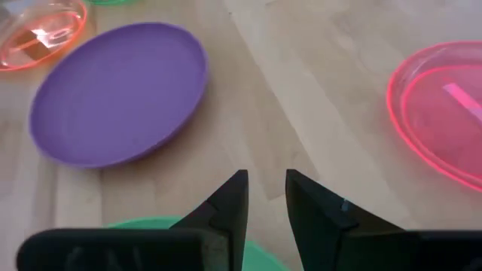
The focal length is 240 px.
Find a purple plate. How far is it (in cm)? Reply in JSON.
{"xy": [119, 94], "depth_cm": 27.7}
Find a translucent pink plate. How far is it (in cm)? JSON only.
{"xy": [434, 97], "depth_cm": 22.6}
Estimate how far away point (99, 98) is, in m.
0.28
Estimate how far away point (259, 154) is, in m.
0.22
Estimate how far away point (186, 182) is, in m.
0.22
